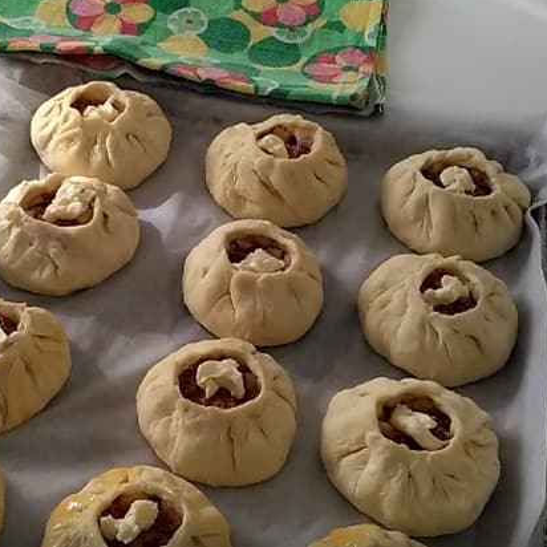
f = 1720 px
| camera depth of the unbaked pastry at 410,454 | 88 centimeters |
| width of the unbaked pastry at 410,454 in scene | 9 centimeters |
